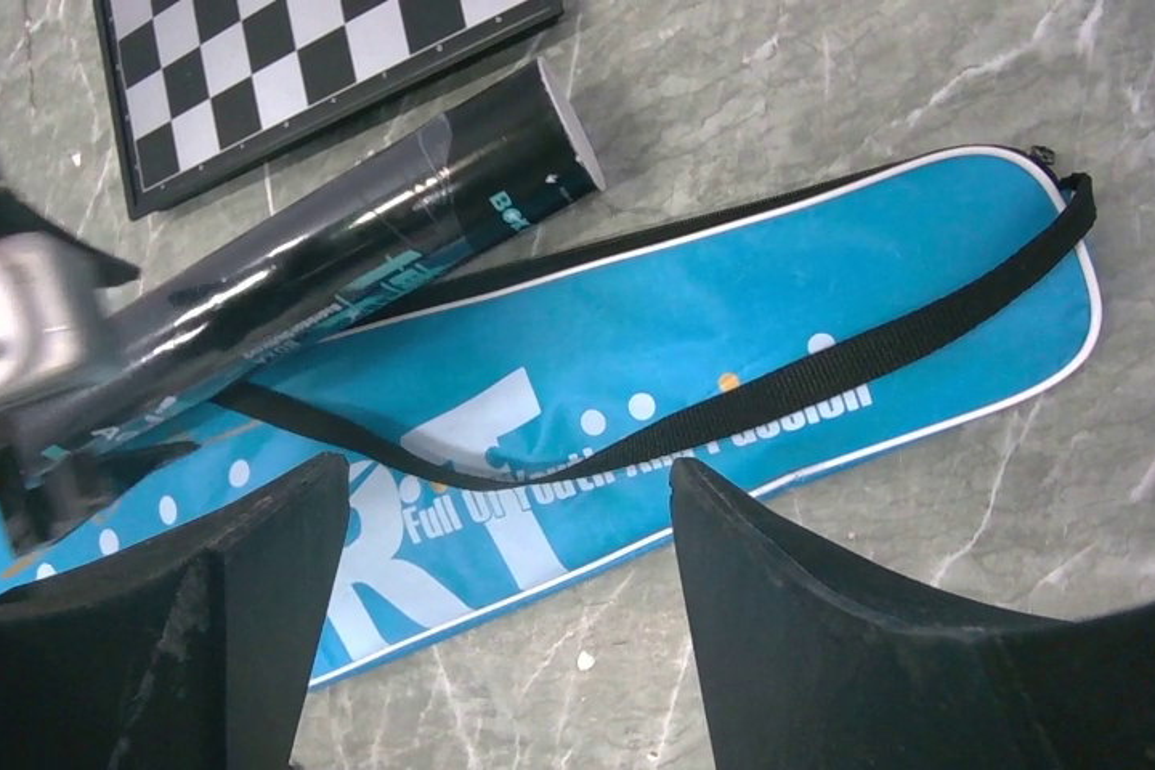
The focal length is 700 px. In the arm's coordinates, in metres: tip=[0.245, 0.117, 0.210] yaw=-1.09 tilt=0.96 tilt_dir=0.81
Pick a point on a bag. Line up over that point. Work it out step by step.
Bag: pixel (777, 336)
Going straight down, the gripper lands at: (680, 432)
Error right in the picture ~ 0.039 m
Error up in the picture ~ 0.040 m
Picture right, in the arm's axes = (cos(yaw), sin(yaw)) = (cos(-1.09), sin(-1.09)) = (0.462, -0.887)
Picture up, in the arm's axes = (-sin(yaw), cos(yaw)) = (0.887, 0.462)
Move = error right * picture right + error up * picture up = 0.039 * (0.462, -0.887) + 0.040 * (0.887, 0.462) = (0.053, -0.016) m
Goal = tip + move = (0.245, 0.117) + (0.053, -0.016) = (0.298, 0.101) m
Length of the move = sqrt(0.053**2 + (-0.016)**2) = 0.055 m
Lined up already (within 0.02 m)? 0.055 >= 0.02, so no
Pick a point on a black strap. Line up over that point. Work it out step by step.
Black strap: pixel (913, 336)
Going straight down, the gripper lands at: (680, 432)
Error right in the picture ~ 0.088 m
Error up in the picture ~ 0.037 m
Picture right, in the arm's axes = (cos(yaw), sin(yaw)) = (cos(-1.09), sin(-1.09)) = (0.462, -0.887)
Picture up, in the arm's axes = (-sin(yaw), cos(yaw)) = (0.887, 0.462)
Move = error right * picture right + error up * picture up = 0.088 * (0.462, -0.887) + 0.037 * (0.887, 0.462) = (0.073, -0.061) m
Goal = tip + move = (0.245, 0.117) + (0.073, -0.061) = (0.318, 0.056) m
Length of the move = sqrt(0.073**2 + (-0.061)**2) = 0.095 m
Lined up already (within 0.02 m)? 0.095 >= 0.02, so no
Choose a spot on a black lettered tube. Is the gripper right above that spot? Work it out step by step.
Black lettered tube: pixel (493, 167)
Going straight down, the gripper lands at: (680, 432)
Error right in the picture ~ -0.071 m
Error up in the picture ~ 0.113 m
Picture right, in the arm's axes = (cos(yaw), sin(yaw)) = (cos(-1.09), sin(-1.09)) = (0.462, -0.887)
Picture up, in the arm's axes = (-sin(yaw), cos(yaw)) = (0.887, 0.462)
Move = error right * picture right + error up * picture up = -0.071 * (0.462, -0.887) + 0.113 * (0.887, 0.462) = (0.067, 0.115) m
Goal = tip + move = (0.245, 0.117) + (0.067, 0.115) = (0.312, 0.232) m
Length of the move = sqrt(0.067**2 + 0.115**2) = 0.133 m
Lined up (within 0.02 m)? 0.133 >= 0.02, so no
